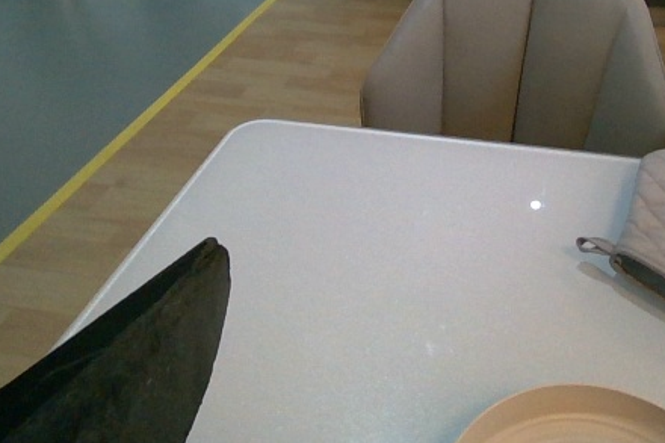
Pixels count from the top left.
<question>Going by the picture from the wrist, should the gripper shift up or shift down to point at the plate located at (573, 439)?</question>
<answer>Shift down, then it points at the plate located at (573, 439).</answer>
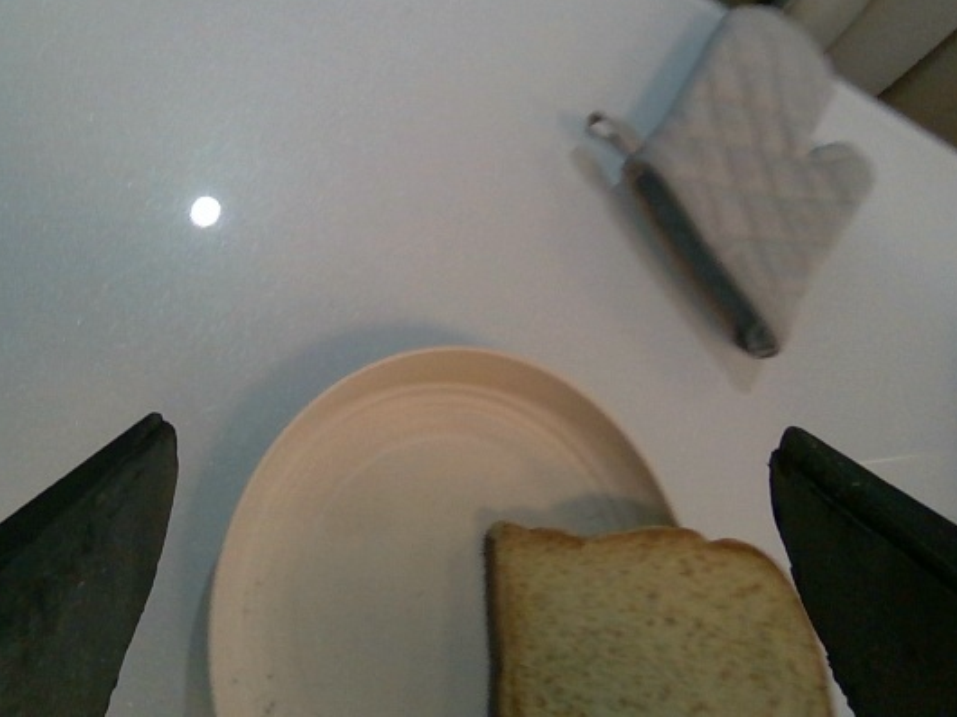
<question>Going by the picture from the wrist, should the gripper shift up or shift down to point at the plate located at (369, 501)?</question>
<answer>Shift down, then it points at the plate located at (369, 501).</answer>
